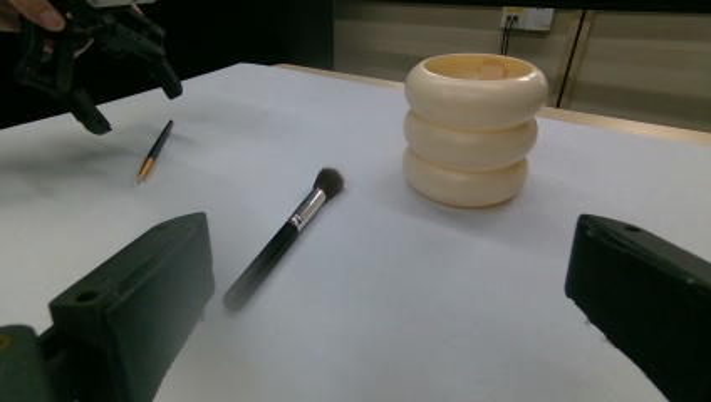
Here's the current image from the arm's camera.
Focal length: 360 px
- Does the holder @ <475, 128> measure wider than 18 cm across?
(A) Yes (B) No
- B
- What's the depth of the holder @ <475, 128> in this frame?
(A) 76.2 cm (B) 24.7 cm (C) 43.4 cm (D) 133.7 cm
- B
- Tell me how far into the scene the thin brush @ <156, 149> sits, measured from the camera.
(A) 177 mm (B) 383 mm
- B
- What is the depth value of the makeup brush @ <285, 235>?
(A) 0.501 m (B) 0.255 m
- B
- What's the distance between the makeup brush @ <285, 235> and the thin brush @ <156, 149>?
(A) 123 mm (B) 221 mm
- B
